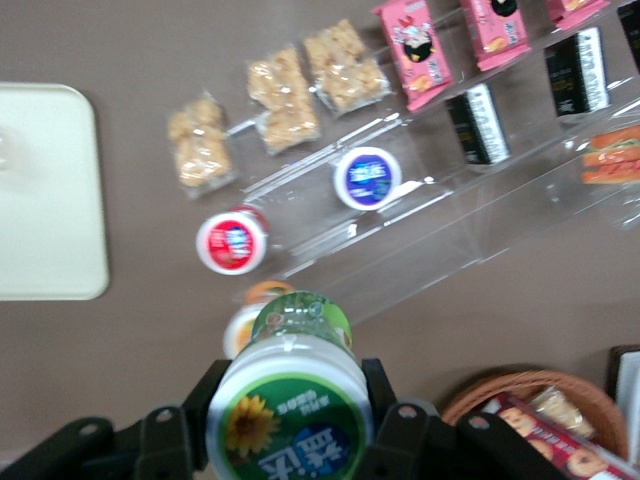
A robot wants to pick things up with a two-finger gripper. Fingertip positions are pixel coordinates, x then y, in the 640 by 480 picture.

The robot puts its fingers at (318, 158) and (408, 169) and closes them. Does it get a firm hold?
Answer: Yes

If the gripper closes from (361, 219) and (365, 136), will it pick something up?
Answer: Yes

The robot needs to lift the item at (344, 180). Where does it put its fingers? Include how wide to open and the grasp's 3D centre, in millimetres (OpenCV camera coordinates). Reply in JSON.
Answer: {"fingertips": [[357, 217], [367, 137]], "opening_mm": 75, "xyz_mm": [36, -58, 362]}

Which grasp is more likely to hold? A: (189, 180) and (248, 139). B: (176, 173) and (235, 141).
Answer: B

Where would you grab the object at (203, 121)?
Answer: [[169, 158], [235, 132]]

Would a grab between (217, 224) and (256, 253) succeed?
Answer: No

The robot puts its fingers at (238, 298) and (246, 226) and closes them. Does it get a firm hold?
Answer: No

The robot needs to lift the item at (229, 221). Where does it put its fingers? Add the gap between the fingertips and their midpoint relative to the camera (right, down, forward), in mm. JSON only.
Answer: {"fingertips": [[207, 209], [268, 266]], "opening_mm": 78, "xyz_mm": [-82, -2, 366]}

